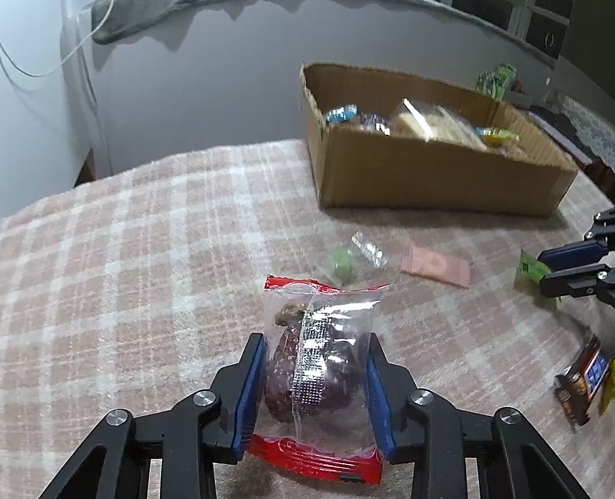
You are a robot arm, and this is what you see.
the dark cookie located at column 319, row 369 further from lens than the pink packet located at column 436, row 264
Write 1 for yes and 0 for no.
0
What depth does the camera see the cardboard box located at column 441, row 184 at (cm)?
19.6
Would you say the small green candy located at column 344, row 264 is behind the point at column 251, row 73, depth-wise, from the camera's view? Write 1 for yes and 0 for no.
0
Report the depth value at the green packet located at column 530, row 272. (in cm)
16.6
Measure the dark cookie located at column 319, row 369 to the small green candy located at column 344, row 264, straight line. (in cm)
8.8
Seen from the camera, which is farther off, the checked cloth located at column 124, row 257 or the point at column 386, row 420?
checked cloth located at column 124, row 257
